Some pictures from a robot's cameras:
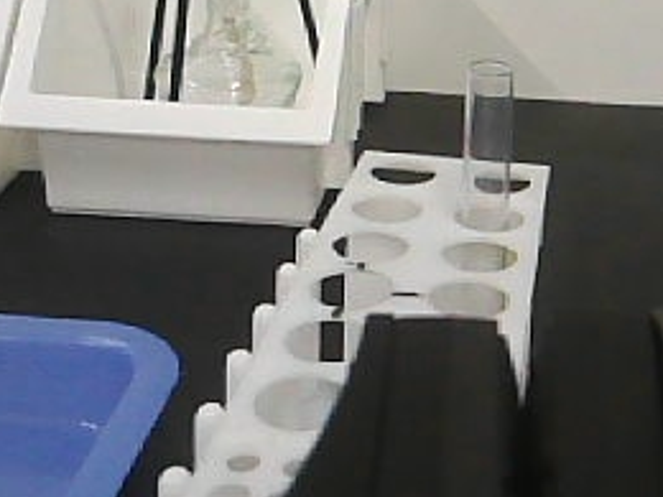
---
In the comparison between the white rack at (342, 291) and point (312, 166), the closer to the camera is the white rack at (342, 291).
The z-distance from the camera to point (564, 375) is 10 cm.
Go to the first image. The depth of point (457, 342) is 11 cm.
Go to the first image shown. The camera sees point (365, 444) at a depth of 10 cm.
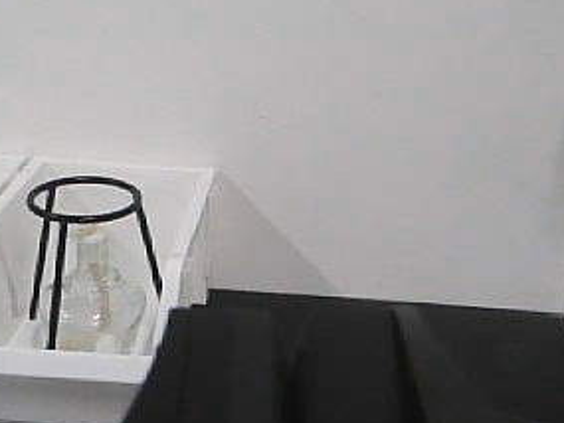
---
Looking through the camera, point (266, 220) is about 84 cm away.
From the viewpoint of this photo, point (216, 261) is 86 cm away.
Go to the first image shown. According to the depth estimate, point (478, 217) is 41 cm from the camera.
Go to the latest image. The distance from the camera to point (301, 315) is 83 cm.
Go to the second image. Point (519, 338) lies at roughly 81 cm from the camera.
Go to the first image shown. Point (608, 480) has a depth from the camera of 9 cm.
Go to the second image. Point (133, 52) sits 79 cm from the camera.
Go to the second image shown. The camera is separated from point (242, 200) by 83 cm.
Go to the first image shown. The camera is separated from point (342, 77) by 60 cm.
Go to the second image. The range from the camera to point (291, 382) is 10 cm.
